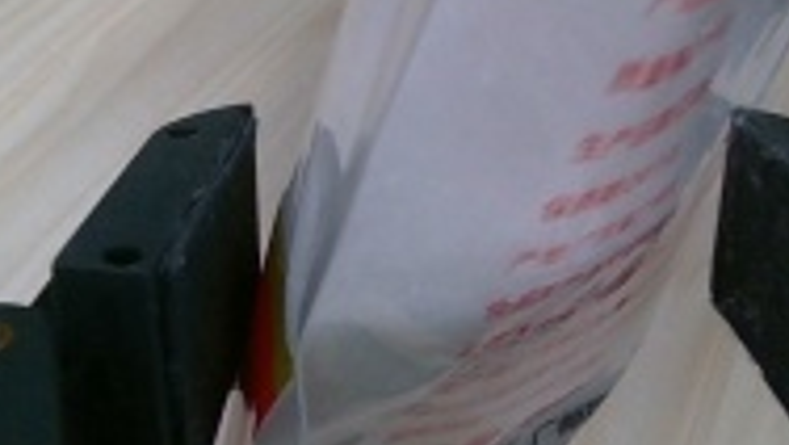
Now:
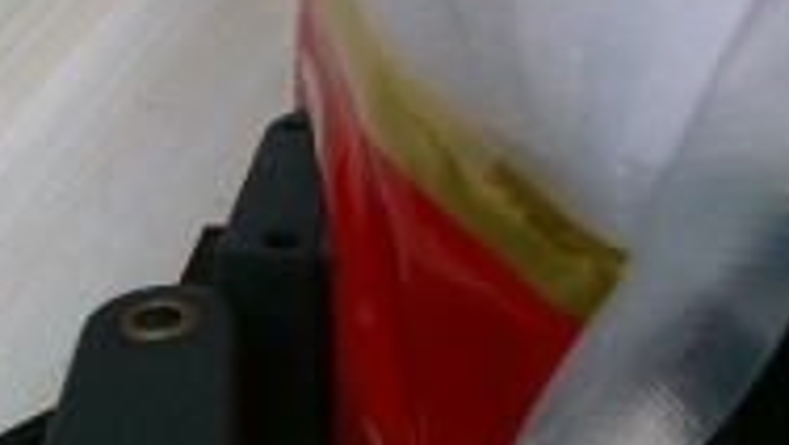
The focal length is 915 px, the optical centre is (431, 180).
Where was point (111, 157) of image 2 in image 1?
hidden
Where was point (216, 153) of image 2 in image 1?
hidden
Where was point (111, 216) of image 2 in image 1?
hidden
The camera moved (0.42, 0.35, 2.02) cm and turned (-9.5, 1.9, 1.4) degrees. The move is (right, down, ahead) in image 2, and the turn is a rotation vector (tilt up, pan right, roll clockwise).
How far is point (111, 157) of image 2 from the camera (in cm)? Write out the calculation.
Same point in image 1: hidden, so can't triangulate
Depth by eye ~ 22.4 cm
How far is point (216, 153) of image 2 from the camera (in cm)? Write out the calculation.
Same point in image 1: hidden, so can't triangulate
Depth by eye ~ 23.0 cm
